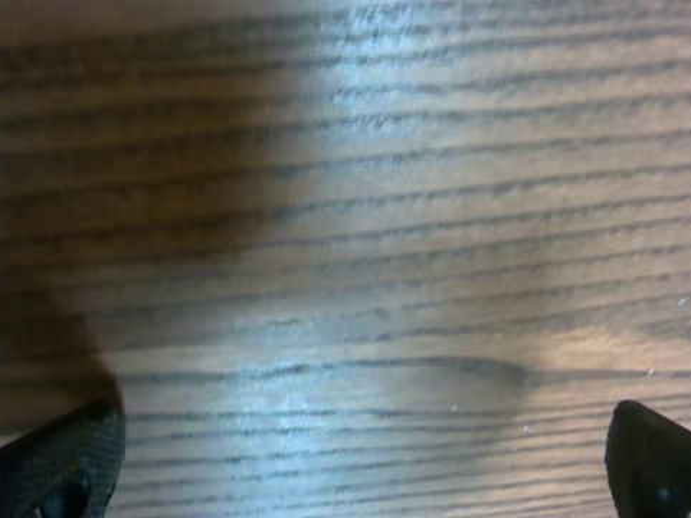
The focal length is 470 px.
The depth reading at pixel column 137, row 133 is 8.1 centimetres.
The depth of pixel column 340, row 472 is 11.5 centimetres.
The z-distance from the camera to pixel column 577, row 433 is 12.8 centimetres.
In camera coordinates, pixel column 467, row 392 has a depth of 11.5 centimetres.
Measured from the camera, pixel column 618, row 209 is 10.6 centimetres away.
